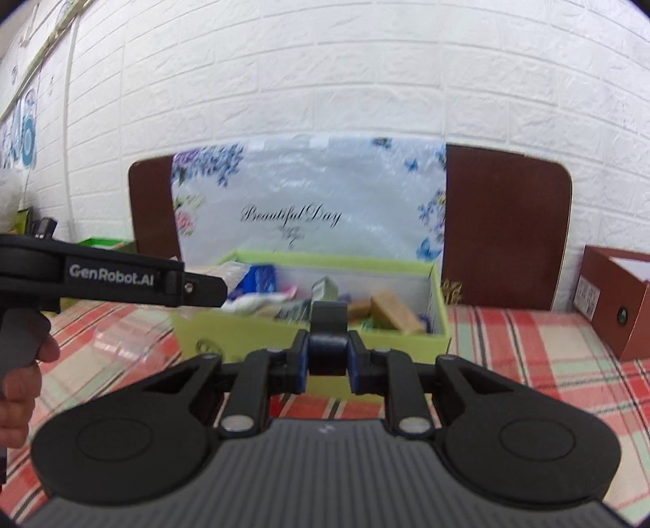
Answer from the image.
sensor-to-black tape roll near 329,341 distance	12.5 cm
estimated 3D distance, the black tape roll near 329,341 to the point at 366,124	38.2 cm
closer one (the point at 479,114, the point at 382,508)	the point at 382,508
the point at 334,277 camera depth	39.2 cm
the point at 148,113 z distance from camera	51.0 cm
the point at 479,114 distance from the point at 388,288	29.0 cm
camera depth of the point at 388,288	37.8 cm
